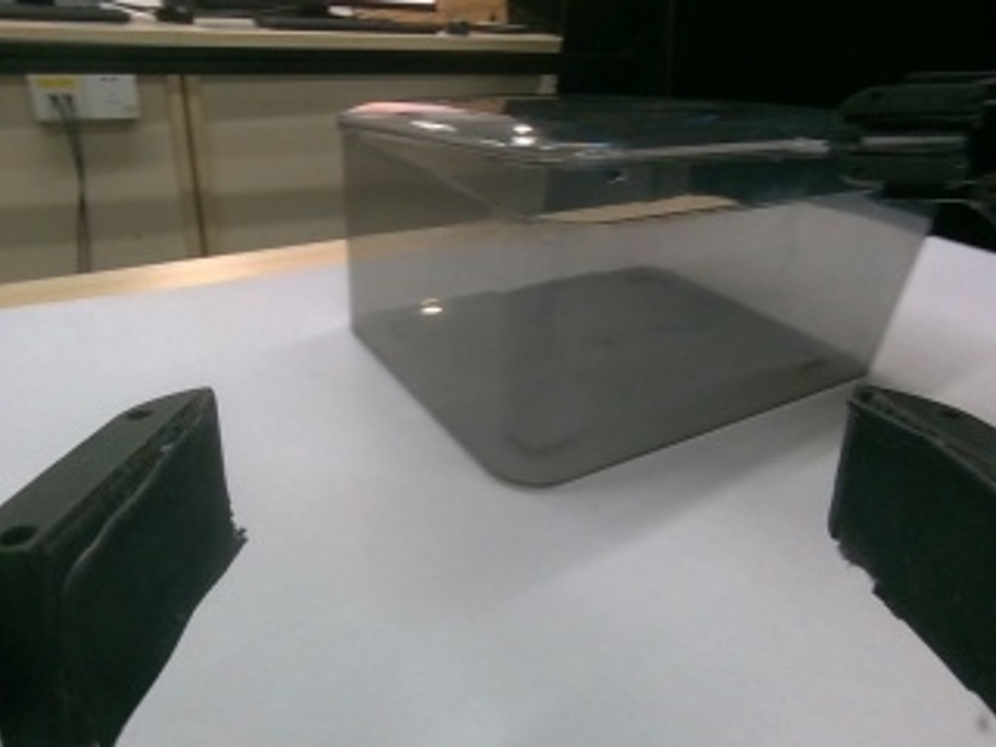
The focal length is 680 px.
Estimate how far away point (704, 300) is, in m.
0.228
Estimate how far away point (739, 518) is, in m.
0.228
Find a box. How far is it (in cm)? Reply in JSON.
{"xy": [630, 272], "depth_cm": 20.4}
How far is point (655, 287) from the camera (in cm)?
21.2
